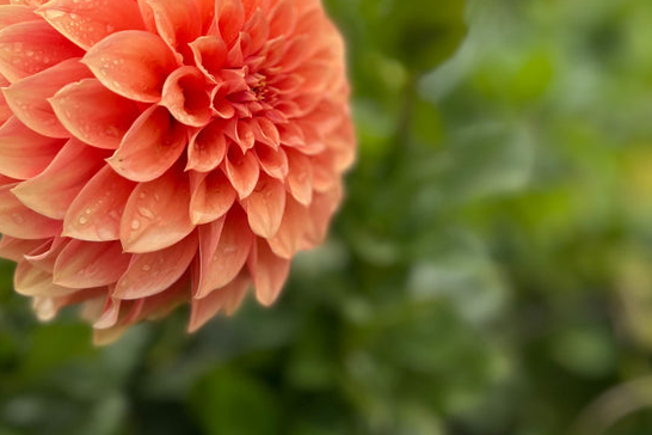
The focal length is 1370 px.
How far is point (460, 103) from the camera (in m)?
0.735
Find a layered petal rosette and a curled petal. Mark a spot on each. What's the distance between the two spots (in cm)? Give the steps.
Layered petal rosette: pixel (149, 109), depth ~ 39.6 cm
Curled petal: pixel (157, 213), depth ~ 39.5 cm
Gap in the image plane ~ 3.0 cm
Depth gap = 39.6 - 39.5 = 0.1 cm
Straight-line distance = sqrt(gap in the image plane**2 + depth gap**2) = sqrt(3.0**2 + 0.1**2) = 3.0 cm
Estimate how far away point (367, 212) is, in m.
0.600
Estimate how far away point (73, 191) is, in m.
0.395
